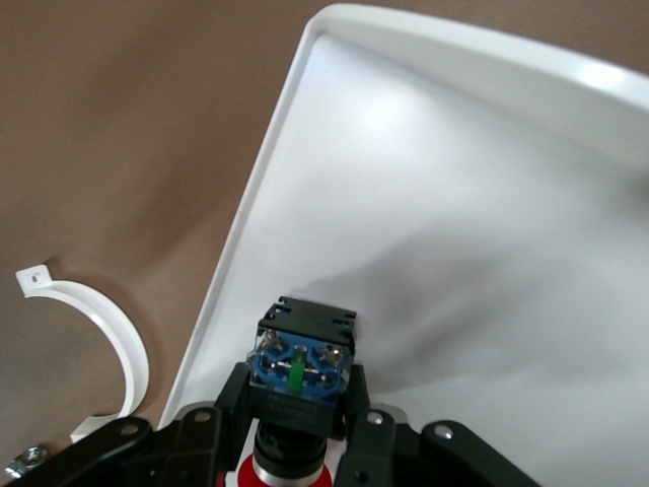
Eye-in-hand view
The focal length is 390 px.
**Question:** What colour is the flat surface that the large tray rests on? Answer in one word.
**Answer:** Brown

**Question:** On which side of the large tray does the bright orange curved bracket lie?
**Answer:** Left side, but the bracket is white.

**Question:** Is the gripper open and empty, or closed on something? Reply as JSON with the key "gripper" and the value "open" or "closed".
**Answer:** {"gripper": "closed"}

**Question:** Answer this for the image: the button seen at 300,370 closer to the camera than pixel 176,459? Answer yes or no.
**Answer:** No

